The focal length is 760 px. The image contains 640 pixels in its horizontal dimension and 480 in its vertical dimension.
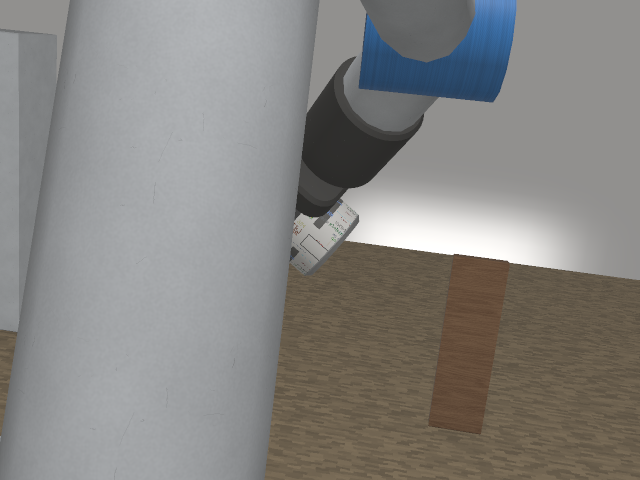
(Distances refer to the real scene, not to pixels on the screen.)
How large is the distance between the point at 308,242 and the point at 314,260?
1.7 centimetres

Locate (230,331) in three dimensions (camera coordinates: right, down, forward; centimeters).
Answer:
(-1.9, 2.0, 16.3)

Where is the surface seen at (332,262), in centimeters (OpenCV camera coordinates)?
(6.9, 12.4, 421.4)

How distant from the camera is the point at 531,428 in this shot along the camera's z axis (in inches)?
100.66

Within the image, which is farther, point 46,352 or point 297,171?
point 297,171

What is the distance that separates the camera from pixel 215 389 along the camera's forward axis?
160mm

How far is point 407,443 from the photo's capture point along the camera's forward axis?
237.8 centimetres

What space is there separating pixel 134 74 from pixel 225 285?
0.049 metres

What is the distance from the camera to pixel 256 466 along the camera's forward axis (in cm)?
17.3

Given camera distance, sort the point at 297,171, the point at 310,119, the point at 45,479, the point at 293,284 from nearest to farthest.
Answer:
the point at 45,479, the point at 297,171, the point at 310,119, the point at 293,284

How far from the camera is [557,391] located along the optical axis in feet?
9.396

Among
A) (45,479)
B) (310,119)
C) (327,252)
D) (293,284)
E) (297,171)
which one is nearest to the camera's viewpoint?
(45,479)

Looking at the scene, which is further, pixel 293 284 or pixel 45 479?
pixel 293 284

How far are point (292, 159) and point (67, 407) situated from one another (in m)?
0.075

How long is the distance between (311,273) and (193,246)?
0.519 metres

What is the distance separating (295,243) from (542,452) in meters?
2.005

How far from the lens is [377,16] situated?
410 millimetres

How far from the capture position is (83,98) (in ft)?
0.546

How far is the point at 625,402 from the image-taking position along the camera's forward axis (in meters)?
2.830

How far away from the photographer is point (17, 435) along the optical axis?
160 mm

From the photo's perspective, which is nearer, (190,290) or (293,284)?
(190,290)

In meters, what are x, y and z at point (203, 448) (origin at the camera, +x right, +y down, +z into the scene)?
(-0.024, 0.043, 0.158)
